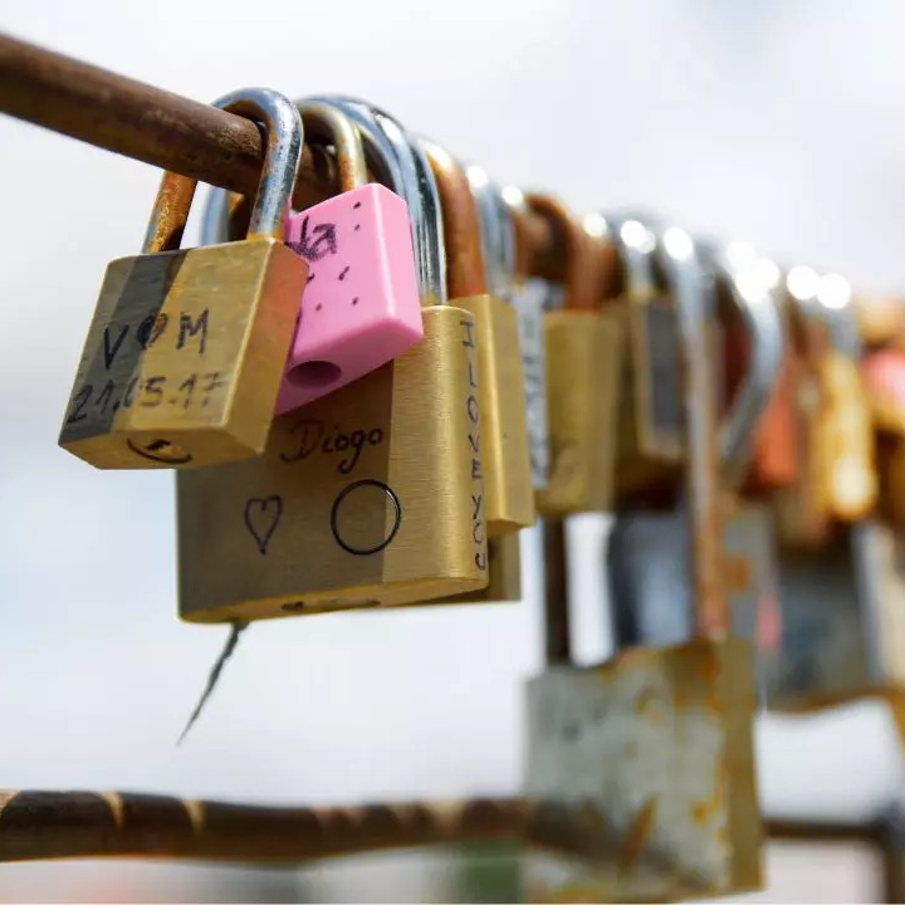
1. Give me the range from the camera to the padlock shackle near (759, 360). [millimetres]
530
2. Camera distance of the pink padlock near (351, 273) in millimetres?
369
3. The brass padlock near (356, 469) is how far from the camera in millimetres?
376
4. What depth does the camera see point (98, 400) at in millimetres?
356
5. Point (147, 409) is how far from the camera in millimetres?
349
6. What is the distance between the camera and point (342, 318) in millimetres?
364
